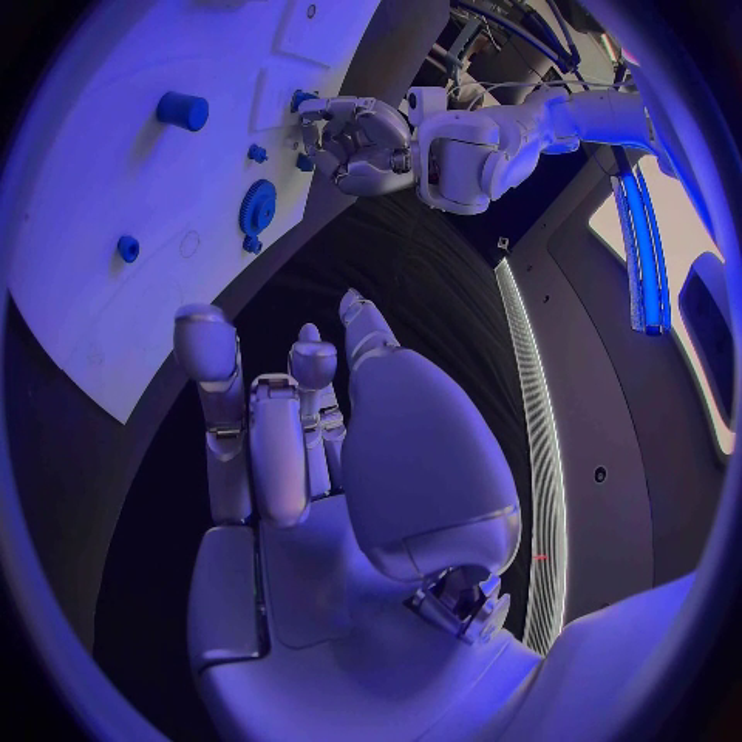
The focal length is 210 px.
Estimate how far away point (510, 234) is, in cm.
219.8
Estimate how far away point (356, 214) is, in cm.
118.6
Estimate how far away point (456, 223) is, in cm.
218.6
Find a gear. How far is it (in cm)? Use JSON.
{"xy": [258, 206], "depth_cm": 20.0}
